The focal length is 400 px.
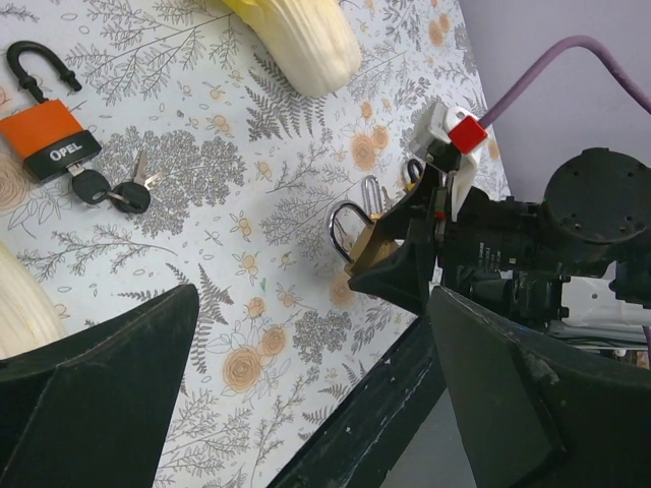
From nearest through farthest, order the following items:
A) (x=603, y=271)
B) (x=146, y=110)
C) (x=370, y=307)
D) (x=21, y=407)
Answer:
(x=21, y=407), (x=603, y=271), (x=146, y=110), (x=370, y=307)

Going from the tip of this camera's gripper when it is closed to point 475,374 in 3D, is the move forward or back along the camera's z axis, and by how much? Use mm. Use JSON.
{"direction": "back", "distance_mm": 40}

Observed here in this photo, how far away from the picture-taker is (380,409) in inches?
19.46

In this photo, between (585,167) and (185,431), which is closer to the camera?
(585,167)

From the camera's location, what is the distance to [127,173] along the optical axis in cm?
30.8

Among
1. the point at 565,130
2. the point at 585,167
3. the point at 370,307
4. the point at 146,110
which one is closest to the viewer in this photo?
the point at 585,167

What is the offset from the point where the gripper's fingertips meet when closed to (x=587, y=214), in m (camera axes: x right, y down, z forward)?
(0.159, -0.038, 0.081)

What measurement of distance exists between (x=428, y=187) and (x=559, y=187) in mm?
131

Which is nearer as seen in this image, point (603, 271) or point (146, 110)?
point (603, 271)

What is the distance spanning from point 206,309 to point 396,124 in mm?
356

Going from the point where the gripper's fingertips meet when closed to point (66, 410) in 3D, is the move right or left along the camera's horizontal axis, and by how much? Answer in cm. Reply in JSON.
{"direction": "left", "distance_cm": 4.5}

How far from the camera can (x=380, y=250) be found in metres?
0.41

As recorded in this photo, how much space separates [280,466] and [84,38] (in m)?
0.41

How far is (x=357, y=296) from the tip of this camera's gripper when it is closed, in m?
0.33

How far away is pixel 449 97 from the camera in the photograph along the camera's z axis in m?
0.64

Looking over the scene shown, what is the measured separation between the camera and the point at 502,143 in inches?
30.73

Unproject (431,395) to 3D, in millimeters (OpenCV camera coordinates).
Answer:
(163, 211, 565)

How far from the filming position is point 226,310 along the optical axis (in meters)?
0.36

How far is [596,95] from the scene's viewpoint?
2.131ft

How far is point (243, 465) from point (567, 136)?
73.5cm

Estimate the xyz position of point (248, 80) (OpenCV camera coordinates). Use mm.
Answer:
(-67, -162, 386)

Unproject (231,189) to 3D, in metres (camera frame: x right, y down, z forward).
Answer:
(-0.079, -0.054, 0.368)

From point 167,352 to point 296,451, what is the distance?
33.3cm

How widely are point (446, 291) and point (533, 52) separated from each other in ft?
2.35

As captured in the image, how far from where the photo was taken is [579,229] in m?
0.23

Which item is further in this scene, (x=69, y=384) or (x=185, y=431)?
(x=185, y=431)

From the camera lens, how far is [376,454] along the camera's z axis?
482 millimetres
